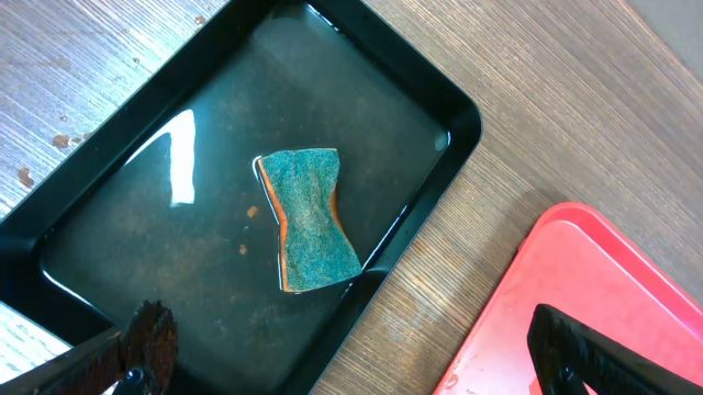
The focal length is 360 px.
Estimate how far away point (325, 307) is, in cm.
25.1
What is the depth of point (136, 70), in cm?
24.1
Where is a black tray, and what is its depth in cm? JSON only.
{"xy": [100, 252], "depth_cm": 21.8}
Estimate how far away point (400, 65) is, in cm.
27.1
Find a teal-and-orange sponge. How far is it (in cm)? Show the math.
Location: (311, 219)
Edge pixels: (293, 151), (324, 286)
Span in the image = sqrt((324 - 293)**2 + (286 - 151)**2) = 139 px
Actual span ~ 8.8 cm
Distance from the camera = focal length * actual span / span in the image = 360 * 8.8 / 139 = 22.8 cm
